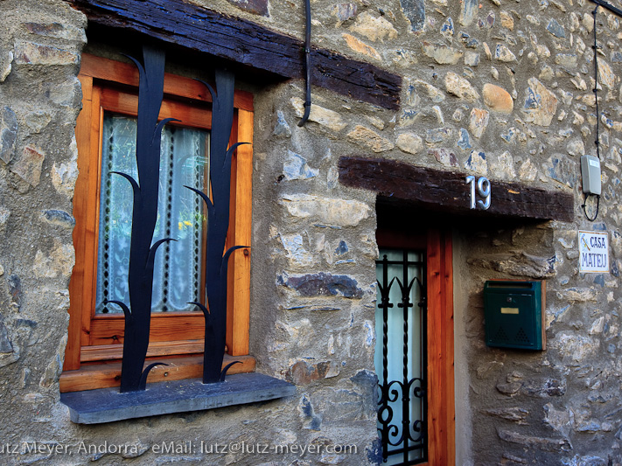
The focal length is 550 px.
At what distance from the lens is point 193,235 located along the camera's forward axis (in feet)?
7.25

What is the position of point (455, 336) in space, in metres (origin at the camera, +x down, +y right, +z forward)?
(0.64, 0.90, 3.44)

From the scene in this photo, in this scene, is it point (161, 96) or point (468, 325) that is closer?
point (161, 96)

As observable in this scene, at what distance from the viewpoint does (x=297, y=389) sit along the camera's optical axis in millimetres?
2115

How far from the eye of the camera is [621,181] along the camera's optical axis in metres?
3.66

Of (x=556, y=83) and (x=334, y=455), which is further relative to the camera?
(x=556, y=83)

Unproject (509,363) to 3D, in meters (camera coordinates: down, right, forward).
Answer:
(0.75, 1.14, 3.20)

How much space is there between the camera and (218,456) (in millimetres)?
1922

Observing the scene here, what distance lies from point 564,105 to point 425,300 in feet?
4.70

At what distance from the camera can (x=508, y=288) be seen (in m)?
3.15

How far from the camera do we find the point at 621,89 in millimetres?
3733

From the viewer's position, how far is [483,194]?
2835 millimetres

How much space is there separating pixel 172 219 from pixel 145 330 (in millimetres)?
471

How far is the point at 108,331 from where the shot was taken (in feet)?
6.52

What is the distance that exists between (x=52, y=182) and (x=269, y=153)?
86cm

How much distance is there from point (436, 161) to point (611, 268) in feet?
5.41

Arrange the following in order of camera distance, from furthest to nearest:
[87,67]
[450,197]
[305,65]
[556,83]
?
1. [556,83]
2. [450,197]
3. [305,65]
4. [87,67]

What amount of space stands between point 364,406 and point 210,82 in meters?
1.47

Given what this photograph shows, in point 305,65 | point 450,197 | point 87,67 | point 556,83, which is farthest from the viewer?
point 556,83

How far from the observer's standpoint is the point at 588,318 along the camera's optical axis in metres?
3.31

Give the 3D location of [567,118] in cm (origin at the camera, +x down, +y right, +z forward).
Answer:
(-69, 154, 333)

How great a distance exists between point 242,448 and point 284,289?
0.59m

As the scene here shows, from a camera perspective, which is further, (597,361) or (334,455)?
(597,361)
